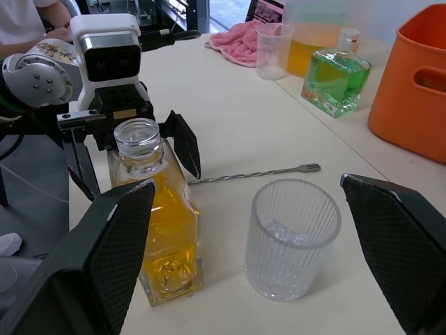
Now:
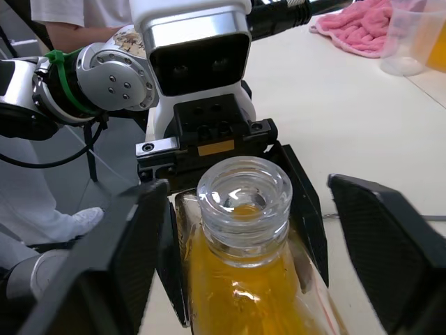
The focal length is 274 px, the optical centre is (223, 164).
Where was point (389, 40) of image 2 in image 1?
[260, 54]
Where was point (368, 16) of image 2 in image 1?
[246, 35]
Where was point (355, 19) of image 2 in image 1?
[238, 37]
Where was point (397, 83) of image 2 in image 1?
[268, 85]
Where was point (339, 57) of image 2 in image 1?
[227, 67]
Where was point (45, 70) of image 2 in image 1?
out of view
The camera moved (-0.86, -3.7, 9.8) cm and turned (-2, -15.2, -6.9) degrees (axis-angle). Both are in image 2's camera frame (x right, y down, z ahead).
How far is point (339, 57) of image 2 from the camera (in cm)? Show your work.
In image 1: (227, 67)
Lens distortion: small
Corrected for the turn = (227, 67) rotated by (2, 15.2, 6.9) degrees = (315, 57)
Disparity in x = 315 - 339 = -24 px
Pixels from centre = 315 - 223 = 92 px
Depth = (focal length * move right - pixels from centre * move ahead) / disparity = (274 * (-0.86) - 92 * 9.8) / (-24) = (-235.64 - 901.6) / (-24) = -1137.24 / (-24) = 47.4 cm
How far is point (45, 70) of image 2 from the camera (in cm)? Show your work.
In image 1: out of view, so can't triangulate
Estimated depth ≈ 22.2 cm
